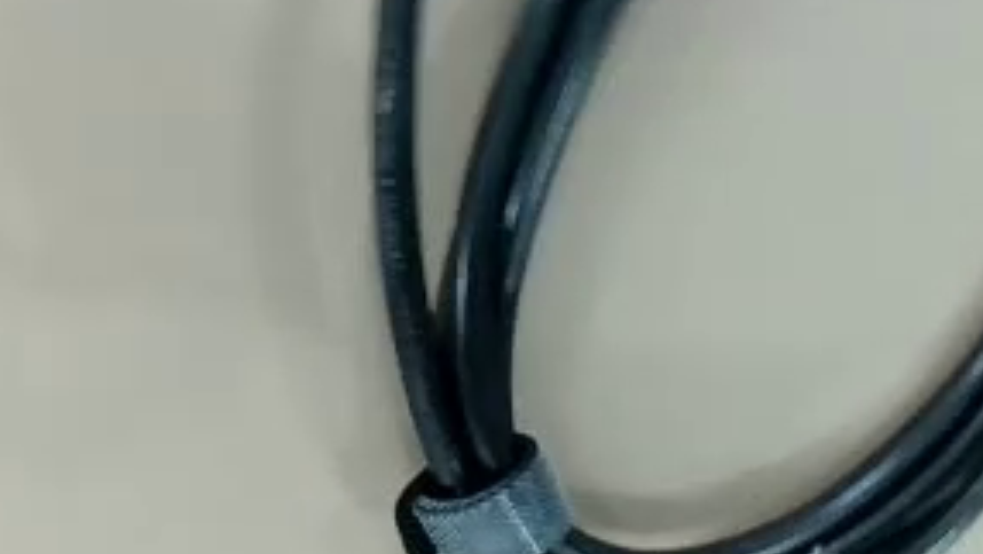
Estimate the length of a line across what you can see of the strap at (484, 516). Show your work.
Real span ≈ 2.5 cm
Opposite edges: (408, 548), (561, 485)
Span in pixels = √((561 − 408)² + (548 − 485)²) = 165 px
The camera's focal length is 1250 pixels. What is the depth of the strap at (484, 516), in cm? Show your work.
Depth = focal length × real span ÷ span in pixels = 1250 × 2.5 ÷ 165 = 18.9 cm
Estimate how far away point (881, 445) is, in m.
0.193
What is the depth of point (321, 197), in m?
0.179
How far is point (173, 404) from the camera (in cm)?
18.5
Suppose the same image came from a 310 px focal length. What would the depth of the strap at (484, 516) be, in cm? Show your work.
Depth = focal length × real span ÷ span in pixels = 310 × 2.5 ÷ 165 = 4.7 cm
